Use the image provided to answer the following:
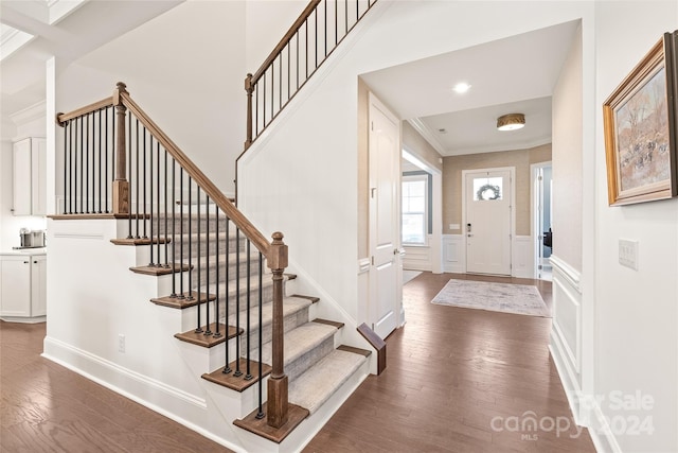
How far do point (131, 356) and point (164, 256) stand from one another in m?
0.75

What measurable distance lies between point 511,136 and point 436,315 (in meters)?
4.05

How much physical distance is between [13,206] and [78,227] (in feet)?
10.5

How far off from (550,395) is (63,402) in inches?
137

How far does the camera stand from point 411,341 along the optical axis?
337 cm

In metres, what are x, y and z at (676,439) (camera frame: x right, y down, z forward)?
(1.15, 0.72, 1.09)

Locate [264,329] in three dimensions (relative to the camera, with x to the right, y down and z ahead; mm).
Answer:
(-538, 740, 2299)

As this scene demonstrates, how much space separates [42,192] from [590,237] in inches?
244

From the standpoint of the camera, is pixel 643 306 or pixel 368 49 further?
pixel 368 49

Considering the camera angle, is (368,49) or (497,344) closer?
(368,49)

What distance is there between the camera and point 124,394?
234 centimetres

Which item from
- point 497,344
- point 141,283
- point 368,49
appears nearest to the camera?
point 141,283

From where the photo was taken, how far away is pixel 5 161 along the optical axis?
463 centimetres

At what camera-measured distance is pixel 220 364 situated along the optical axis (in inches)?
78.2

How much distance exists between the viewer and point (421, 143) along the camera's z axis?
5.85m

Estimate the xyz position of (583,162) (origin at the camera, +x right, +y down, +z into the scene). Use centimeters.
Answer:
(155, -40, 203)

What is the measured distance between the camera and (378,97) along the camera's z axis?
3.17m

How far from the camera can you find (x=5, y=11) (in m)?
2.57

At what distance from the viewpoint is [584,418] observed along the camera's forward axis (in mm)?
1997

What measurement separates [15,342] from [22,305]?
89 cm

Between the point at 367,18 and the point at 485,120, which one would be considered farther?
the point at 485,120

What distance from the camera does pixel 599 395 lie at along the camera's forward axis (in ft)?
6.02

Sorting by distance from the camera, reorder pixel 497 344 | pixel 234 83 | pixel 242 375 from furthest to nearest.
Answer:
pixel 234 83, pixel 497 344, pixel 242 375
